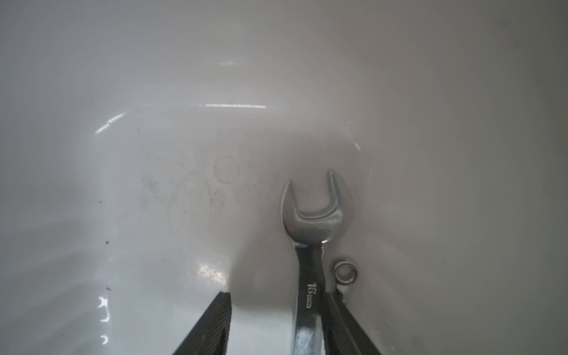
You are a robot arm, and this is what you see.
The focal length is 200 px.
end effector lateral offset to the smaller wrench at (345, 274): 0.034 m to the right
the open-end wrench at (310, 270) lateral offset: 0.014 m to the right
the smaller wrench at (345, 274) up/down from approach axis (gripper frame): 0.004 m up
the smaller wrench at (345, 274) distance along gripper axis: 0.009 m
